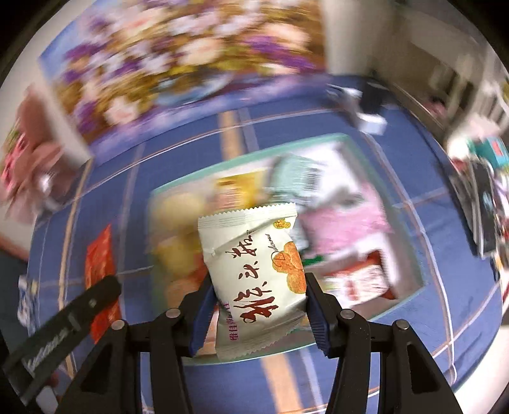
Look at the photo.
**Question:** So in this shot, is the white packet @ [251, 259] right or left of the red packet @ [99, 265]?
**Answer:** right

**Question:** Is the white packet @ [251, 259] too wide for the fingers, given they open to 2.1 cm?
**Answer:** yes

